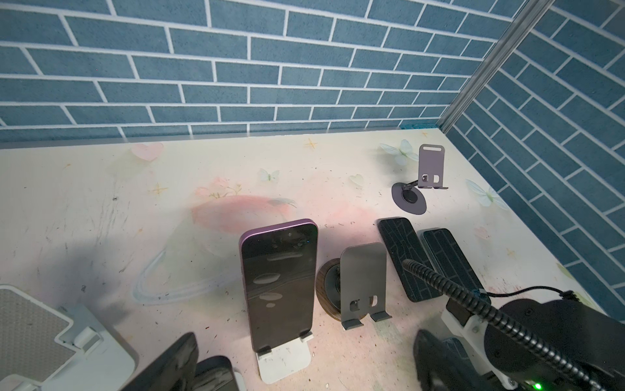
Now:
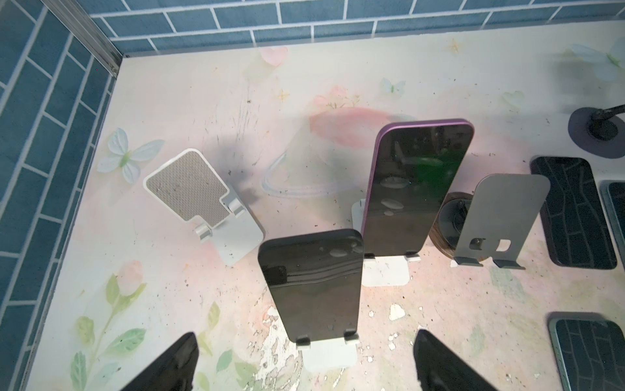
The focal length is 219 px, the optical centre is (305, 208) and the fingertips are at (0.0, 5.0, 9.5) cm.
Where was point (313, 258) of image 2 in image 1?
out of view
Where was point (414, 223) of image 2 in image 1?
[297, 307]
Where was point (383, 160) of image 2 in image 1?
[250, 262]
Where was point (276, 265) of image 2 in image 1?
out of view
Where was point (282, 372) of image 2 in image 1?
out of view
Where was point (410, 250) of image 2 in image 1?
[303, 329]
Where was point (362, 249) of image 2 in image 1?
[230, 374]
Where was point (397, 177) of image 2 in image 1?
[267, 273]
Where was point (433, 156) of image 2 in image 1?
[293, 250]
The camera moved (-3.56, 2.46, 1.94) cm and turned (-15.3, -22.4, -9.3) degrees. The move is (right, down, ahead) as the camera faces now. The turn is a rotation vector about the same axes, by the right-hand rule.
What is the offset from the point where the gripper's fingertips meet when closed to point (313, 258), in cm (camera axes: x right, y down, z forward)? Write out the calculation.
In image 1: out of view, so can't triangulate
Depth by eye ≈ 14.6 cm
Right of the camera ≈ 0.5 cm
Down from the camera ≈ 3.1 cm
From the fingertips = (right, down, depth) - fingertips = (0.5, 3.1, 14.6) - (0.0, 5.0, 9.5) = (0.5, -1.9, 5.1) cm
Is that point where the fingertips would close? no
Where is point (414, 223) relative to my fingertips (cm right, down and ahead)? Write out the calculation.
In image 1: (297, 307)
Lens distortion: small
With the camera's turn undone = (297, 307) rotated by (15.3, 22.4, 9.3) degrees = (372, 250)
Disparity in x = 372 - 414 = -42 px
Pixels from centre = 372 - 305 = 67 px
Depth = (focal length × move right - pixels from centre × move ahead) / disparity = (219 × (-3.56) - 67 × 1.94) / (-42) = (-779.64 - 129.98) / (-42) = -909.62 / (-42) = 21.7 cm
Right of the camera ≈ 10.8 cm
Down from the camera ≈ 1.3 cm
From the fingertips = (right, down, depth) - fingertips = (10.8, 1.3, 21.7) - (0.0, 5.0, 9.5) = (10.8, -3.7, 12.2) cm
Is that point where the fingertips would close? no
